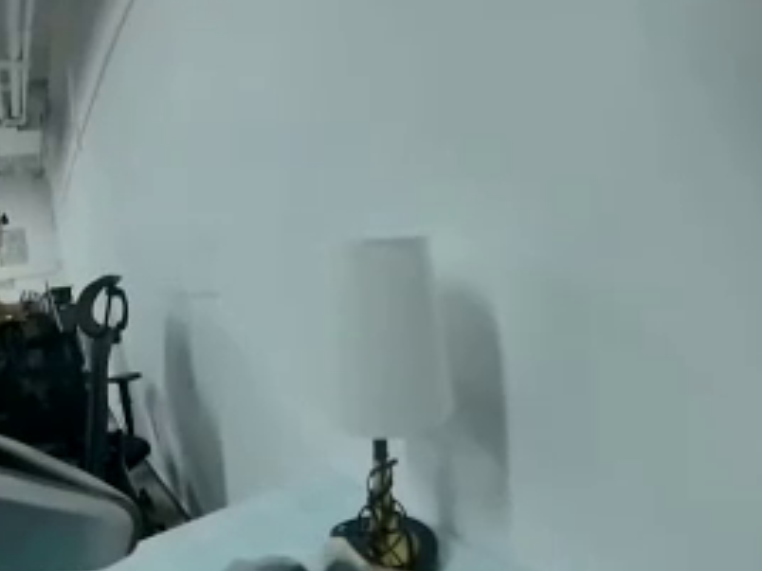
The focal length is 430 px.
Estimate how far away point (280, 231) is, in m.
0.74
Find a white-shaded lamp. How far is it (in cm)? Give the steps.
Pixel: (390, 373)
Edges: (330, 409), (449, 406)
Size in pixels = sqrt((449 - 330)^2 + (409 - 406)^2) = 119 px
Actual size ≈ 11.2 cm
Depth = focal length * actual size / size in pixels = 430 * 11.2 / 119 = 40.5 cm
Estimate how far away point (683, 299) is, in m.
0.28
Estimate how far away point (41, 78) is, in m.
3.18
